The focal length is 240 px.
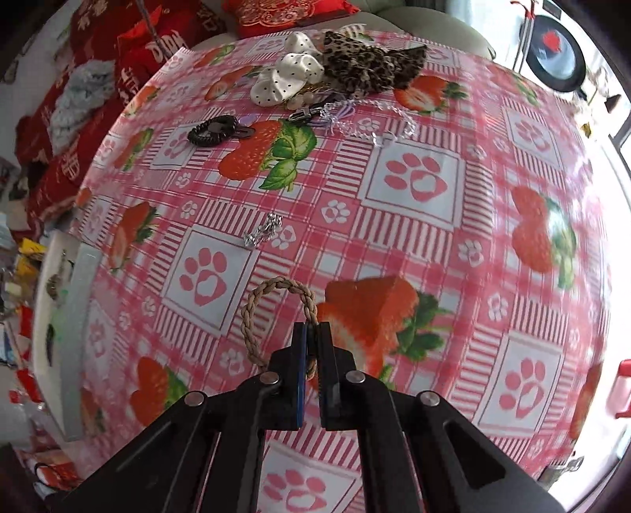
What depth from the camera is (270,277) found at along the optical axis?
162 mm

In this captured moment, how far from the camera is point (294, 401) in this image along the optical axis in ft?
0.23

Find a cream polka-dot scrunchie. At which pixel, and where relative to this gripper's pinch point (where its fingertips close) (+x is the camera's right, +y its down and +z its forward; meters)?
[284, 79], offset (-0.025, -0.221, 0.053)

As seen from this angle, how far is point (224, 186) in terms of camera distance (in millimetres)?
192

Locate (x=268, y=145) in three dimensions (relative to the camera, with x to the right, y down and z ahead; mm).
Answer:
(-36, -111, 195)

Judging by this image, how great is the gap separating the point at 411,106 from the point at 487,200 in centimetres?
11.5

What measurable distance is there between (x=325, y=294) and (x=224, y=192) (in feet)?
0.40

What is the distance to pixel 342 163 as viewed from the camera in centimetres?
17.4

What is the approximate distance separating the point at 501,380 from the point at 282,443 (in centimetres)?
15.2

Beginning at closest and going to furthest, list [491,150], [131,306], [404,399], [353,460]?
[404,399] → [353,460] → [491,150] → [131,306]

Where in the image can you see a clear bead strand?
[379,122]

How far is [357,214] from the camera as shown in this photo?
0.526ft

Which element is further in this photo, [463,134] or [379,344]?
[463,134]

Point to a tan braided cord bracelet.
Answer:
(257,307)

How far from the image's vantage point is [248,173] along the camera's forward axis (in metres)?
0.19

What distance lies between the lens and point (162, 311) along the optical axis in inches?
6.91

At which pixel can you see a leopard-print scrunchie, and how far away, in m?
(366, 67), 0.163 m

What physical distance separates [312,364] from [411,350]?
6.0cm

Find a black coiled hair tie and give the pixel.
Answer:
(212, 130)

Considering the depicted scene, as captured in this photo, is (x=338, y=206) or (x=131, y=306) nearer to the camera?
(x=338, y=206)

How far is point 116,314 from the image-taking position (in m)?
0.19

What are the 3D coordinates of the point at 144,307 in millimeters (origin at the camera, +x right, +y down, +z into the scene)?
(-149, 34, 181)
